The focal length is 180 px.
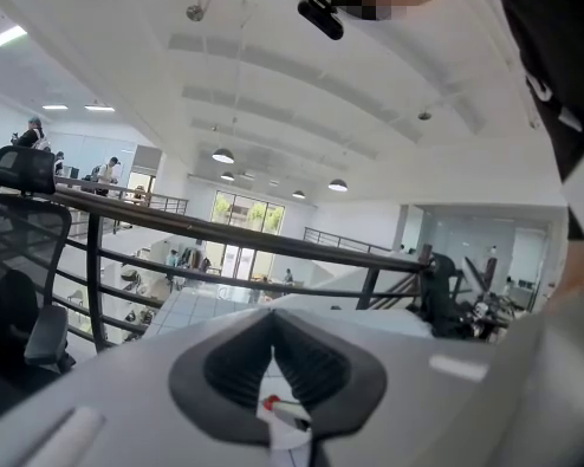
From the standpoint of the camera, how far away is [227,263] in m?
6.473

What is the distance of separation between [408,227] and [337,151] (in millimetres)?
3027

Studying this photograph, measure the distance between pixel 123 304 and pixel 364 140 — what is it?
7.195 metres

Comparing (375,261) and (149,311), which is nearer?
(375,261)

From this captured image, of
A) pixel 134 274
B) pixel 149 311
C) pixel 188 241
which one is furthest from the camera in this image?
pixel 188 241

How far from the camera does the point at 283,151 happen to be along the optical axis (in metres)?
5.125

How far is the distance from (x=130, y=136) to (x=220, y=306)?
550.4 cm

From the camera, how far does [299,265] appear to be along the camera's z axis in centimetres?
689.0

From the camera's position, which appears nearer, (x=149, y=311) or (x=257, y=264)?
(x=149, y=311)

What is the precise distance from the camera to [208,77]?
264.9 cm

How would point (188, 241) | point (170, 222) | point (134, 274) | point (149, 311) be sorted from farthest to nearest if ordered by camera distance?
point (188, 241), point (149, 311), point (134, 274), point (170, 222)

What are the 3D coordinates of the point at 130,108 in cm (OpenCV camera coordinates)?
(-258.9, -205.3, 178.6)

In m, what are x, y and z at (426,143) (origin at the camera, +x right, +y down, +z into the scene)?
(3.311, -2.080, 3.551)

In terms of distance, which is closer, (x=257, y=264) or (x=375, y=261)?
(x=375, y=261)

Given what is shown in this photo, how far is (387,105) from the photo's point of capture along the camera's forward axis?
291.0cm

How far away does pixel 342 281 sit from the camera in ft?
9.453

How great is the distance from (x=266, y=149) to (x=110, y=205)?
18.956 ft

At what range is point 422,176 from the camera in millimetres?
3791

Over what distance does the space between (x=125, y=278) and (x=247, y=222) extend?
4.330 m

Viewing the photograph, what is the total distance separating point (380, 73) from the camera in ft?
7.088

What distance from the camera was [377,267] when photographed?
94.9 centimetres

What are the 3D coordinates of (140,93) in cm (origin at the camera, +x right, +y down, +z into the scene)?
(-252.4, -238.4, 184.0)

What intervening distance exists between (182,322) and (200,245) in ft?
21.340
